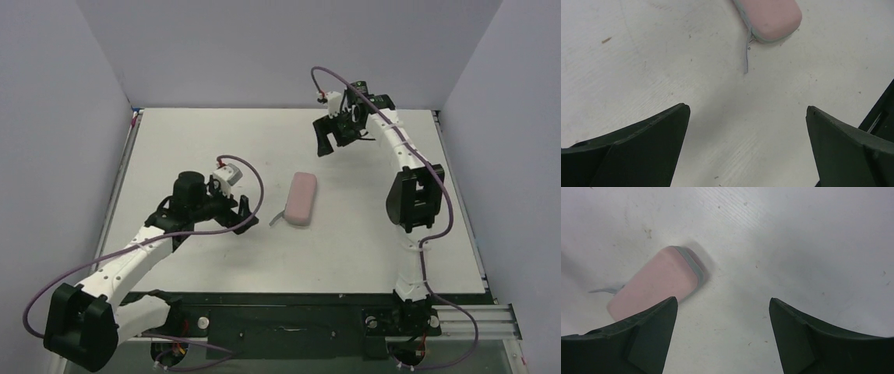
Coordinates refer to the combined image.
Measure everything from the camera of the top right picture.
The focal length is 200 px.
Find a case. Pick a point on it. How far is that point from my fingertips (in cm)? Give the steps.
Where the fingertips would meet: at (746, 109), depth ≈ 14.9 cm
Case: at (762, 1), depth ≈ 26.1 cm
Ahead = object depth − fingertip depth = 26.1 − 14.9 = 11.2 cm
Right of the fingertips ≈ 1.7 cm
Down from the fingertips ≈ -12.9 cm
Total distance = √(ahead² + right² + down²) = √(11.2² + 1.7² + (-12.9)²) = 17.2 cm
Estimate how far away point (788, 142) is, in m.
0.30
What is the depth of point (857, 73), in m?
0.36
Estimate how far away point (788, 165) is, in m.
0.29
